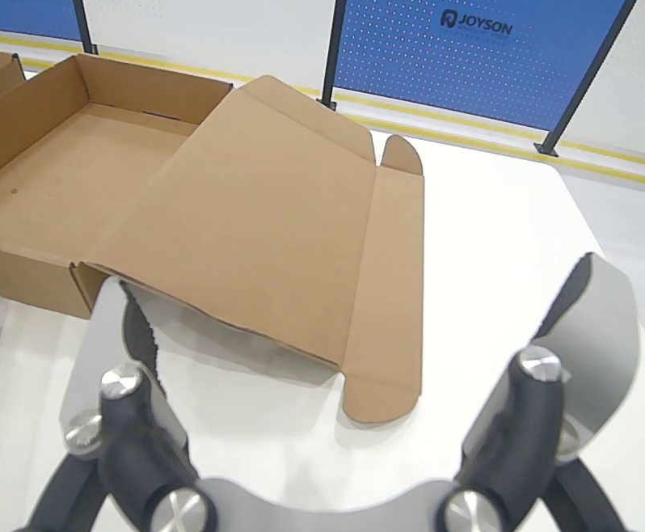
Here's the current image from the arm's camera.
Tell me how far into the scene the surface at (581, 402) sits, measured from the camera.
around 7.9 centimetres
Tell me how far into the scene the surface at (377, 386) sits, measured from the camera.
around 29.9 centimetres
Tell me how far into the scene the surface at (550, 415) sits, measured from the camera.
around 7.1 centimetres
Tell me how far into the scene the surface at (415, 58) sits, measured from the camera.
around 219.8 centimetres
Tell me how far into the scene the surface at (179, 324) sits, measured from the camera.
around 32.0 centimetres
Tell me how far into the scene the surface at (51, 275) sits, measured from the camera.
around 27.6 centimetres
